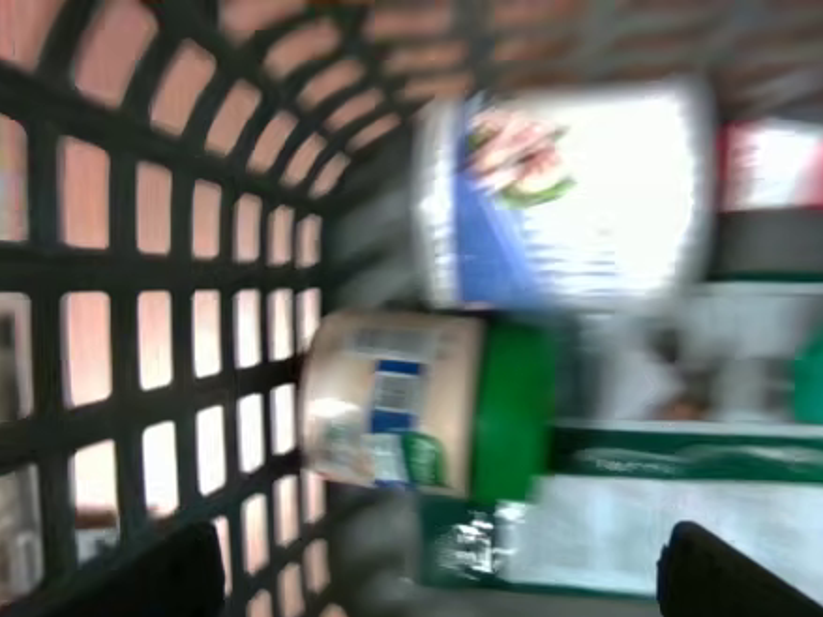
Q: Figure out whether the barcode at pixel (379, 344) lies left or right of the hand.
A: left
Q: How far in front of the tool tip does the barcode at pixel (379, 344) sit along the gripper's axis, ignoring sideways offset? (in centimetres) Round it. Just the number.
A: 12
Q: Relative to the hand, does the green lid at pixel (516, 391) fall on the left or right?
A: right
Q: Estimate the distance from the camera to the green lid at pixel (516, 391). (in centimetres) Round it. Just the number.
A: 20
